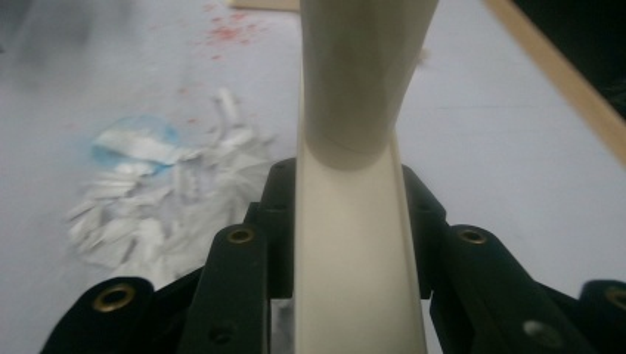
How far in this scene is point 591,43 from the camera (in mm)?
1181

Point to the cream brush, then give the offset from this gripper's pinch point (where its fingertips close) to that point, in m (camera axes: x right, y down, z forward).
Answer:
(353,244), offset (0.001, 0.010, -0.036)

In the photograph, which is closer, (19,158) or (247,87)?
(19,158)

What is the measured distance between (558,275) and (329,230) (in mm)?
208

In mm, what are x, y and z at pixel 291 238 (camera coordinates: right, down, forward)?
(-5, 15, 80)

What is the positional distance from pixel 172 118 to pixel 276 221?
16.3 centimetres

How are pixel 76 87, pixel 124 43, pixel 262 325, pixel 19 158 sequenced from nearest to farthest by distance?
pixel 262 325 < pixel 19 158 < pixel 76 87 < pixel 124 43

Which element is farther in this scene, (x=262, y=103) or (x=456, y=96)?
(x=456, y=96)

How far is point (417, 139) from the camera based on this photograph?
24.8cm

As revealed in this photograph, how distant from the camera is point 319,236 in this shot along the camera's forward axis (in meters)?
0.08

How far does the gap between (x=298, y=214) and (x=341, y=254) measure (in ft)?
0.05

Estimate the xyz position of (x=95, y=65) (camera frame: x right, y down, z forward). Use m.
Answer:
(-0.152, -0.078, 0.223)

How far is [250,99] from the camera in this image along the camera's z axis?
23.5 centimetres

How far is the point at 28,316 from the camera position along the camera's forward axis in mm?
139

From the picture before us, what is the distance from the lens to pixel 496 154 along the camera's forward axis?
258 millimetres

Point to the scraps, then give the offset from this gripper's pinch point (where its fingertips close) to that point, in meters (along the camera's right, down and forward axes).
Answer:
[160, 211], offset (-0.091, 0.012, 0.061)

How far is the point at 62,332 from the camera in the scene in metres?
0.05

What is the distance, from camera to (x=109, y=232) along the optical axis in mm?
163

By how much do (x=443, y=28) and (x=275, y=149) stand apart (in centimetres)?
26.1
